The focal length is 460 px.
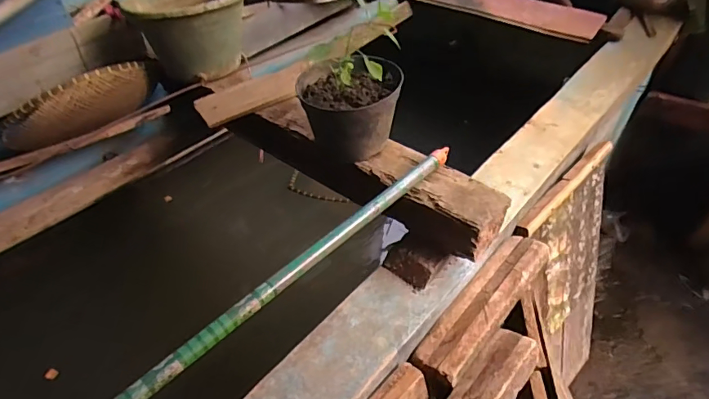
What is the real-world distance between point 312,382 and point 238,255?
0.95 meters

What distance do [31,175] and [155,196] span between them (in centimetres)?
41.5

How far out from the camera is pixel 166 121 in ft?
3.35

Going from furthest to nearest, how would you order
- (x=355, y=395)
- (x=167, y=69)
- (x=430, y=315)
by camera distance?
(x=167, y=69) > (x=430, y=315) > (x=355, y=395)

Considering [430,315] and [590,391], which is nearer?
[430,315]

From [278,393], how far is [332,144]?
0.38m

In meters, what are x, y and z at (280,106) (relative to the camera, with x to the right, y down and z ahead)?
(-0.143, -0.177, 0.888)

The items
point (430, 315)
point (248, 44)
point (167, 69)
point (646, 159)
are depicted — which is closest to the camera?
point (430, 315)

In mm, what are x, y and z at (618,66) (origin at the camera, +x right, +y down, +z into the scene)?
(650, -325, 1180)

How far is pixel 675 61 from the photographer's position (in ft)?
4.69

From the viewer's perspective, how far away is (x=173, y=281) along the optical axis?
4.258 feet

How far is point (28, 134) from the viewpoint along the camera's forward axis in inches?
34.10

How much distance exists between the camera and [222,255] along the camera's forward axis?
4.818 feet

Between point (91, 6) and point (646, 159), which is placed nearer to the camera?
point (91, 6)

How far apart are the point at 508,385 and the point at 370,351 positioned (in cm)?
20.2

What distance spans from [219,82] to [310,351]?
60.3 centimetres

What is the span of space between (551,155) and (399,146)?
38.8 centimetres

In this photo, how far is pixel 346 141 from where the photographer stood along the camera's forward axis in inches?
28.34

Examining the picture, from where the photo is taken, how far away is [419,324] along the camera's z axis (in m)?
0.71

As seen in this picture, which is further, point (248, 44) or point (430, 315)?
point (248, 44)

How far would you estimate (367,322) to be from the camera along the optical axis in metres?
0.69

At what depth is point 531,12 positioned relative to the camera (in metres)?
1.33

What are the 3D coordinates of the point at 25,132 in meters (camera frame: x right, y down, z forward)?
(-0.629, -0.126, 0.862)
